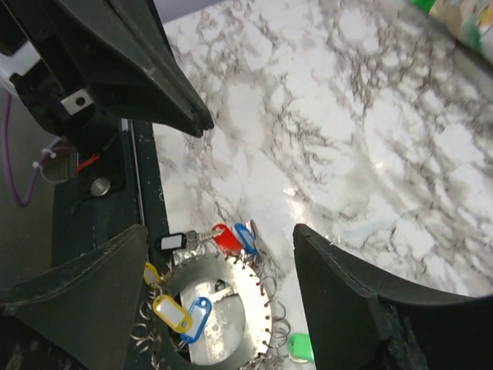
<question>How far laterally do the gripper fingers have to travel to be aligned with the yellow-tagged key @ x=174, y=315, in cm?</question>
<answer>5.5 cm to the left.</answer>
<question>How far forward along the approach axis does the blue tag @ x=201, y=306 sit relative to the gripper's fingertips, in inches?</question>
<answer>Approximately 1.8 in.</answer>
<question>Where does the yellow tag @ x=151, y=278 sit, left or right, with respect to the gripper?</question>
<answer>Pretty sure it's left.</answer>
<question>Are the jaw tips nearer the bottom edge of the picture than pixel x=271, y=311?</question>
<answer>No.</answer>
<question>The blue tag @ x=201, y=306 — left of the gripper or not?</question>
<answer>yes</answer>
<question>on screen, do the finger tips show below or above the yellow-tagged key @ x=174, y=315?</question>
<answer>In the picture, the finger tips are above the yellow-tagged key @ x=174, y=315.</answer>
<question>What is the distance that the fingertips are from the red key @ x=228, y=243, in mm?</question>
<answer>229 mm from the fingertips.</answer>
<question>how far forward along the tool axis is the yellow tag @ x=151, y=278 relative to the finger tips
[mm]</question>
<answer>79 mm from the fingertips.</answer>
